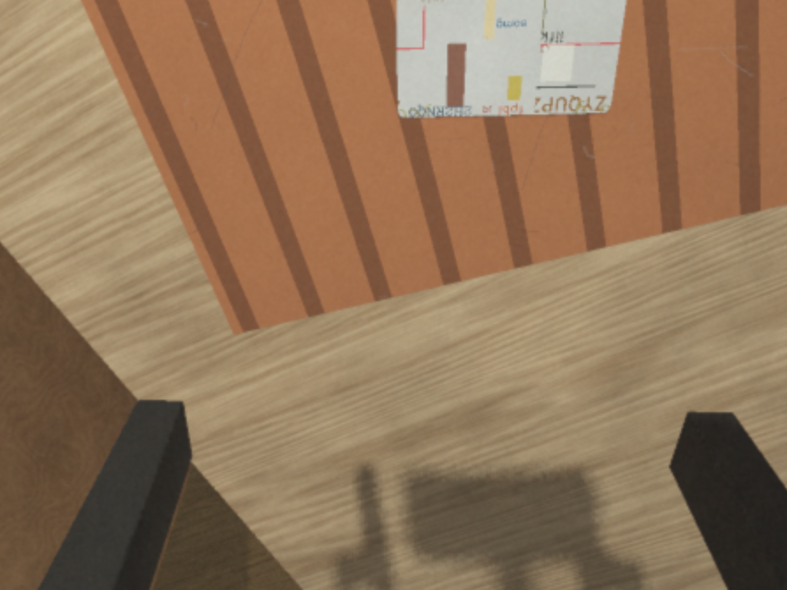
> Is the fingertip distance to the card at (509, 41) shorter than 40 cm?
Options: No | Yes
Yes
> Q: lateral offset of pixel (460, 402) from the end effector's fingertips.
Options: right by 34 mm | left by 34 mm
right by 34 mm
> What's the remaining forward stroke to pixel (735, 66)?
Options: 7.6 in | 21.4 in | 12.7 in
7.6 in
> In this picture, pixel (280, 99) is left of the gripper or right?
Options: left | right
left
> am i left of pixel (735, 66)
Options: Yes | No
Yes
